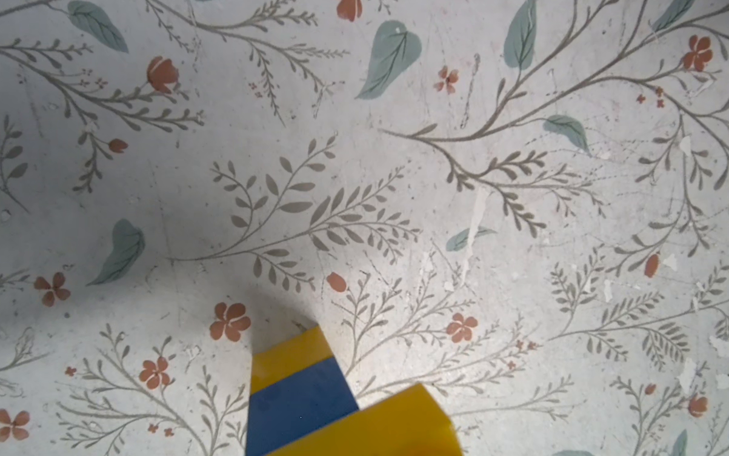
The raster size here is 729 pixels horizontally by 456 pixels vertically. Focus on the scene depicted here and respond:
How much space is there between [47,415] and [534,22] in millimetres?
256

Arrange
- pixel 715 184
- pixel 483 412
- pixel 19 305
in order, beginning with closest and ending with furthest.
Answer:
pixel 19 305, pixel 483 412, pixel 715 184

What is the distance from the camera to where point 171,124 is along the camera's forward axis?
156 millimetres

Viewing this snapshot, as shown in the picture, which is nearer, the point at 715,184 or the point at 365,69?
the point at 365,69

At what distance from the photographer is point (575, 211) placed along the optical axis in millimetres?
202

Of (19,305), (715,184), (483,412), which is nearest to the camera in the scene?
(19,305)

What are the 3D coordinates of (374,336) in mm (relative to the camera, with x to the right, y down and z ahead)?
(4, 46, 180)

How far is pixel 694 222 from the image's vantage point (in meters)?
0.218

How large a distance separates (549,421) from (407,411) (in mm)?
148

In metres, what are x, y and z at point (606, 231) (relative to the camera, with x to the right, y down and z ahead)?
(0.114, 0.003, 0.206)

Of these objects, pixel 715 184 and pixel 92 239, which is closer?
pixel 92 239

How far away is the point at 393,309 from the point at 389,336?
0.012 metres

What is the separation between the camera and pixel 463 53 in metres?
0.185

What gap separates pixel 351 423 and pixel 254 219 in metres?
0.097

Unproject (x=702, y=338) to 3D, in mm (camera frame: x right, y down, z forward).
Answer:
(174, 55, 224)

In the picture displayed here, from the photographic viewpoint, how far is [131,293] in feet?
0.505

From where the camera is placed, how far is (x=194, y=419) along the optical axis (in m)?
0.161

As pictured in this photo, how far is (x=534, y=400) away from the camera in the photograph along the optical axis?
0.659ft

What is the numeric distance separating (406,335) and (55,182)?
15.4 centimetres

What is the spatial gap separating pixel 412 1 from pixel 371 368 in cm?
14.6

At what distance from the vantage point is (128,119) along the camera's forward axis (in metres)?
0.152

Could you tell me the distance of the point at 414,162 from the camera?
181mm
